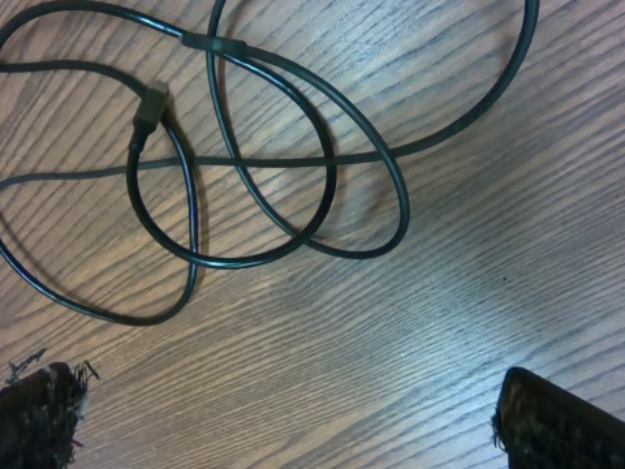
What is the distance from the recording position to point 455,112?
19.1cm

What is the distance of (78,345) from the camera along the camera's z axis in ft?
0.93

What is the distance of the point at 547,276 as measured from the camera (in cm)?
20.4

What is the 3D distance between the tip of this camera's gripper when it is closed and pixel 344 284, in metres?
0.14

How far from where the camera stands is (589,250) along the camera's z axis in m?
0.20

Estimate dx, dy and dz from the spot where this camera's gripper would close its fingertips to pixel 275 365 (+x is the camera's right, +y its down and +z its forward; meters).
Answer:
(-0.018, 0.044, 0.158)

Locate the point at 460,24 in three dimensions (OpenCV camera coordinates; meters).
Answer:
(0.063, -0.090, 0.181)

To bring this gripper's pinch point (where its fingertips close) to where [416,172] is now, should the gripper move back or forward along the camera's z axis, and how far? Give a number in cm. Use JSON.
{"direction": "forward", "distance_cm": 10.8}

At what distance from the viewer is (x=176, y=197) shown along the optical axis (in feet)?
0.77

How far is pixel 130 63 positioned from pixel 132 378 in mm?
201

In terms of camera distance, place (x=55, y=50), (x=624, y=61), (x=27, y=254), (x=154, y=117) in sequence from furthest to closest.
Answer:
(x=27, y=254) > (x=55, y=50) > (x=154, y=117) > (x=624, y=61)

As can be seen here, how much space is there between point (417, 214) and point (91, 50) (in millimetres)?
191

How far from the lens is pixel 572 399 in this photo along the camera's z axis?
0.258 ft

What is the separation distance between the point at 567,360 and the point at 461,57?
15.5 cm

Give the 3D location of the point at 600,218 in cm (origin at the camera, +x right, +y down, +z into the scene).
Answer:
(12.8, -0.7, 19.2)

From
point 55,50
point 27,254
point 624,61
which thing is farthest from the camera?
point 27,254

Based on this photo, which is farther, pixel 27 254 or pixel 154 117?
pixel 27 254

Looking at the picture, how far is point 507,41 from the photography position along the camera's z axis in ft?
0.59

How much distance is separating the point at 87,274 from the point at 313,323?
148 mm

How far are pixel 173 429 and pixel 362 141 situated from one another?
0.759ft

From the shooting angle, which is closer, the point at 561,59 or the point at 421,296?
the point at 561,59

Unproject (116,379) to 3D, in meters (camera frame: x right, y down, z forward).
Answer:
(-0.135, 0.100, 0.286)

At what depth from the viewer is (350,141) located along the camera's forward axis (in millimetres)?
205

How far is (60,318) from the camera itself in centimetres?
28.0

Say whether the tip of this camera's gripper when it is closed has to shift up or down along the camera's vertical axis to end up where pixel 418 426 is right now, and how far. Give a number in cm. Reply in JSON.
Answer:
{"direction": "down", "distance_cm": 7.6}

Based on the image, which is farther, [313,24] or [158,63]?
[158,63]

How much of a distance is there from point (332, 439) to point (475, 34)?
233 mm
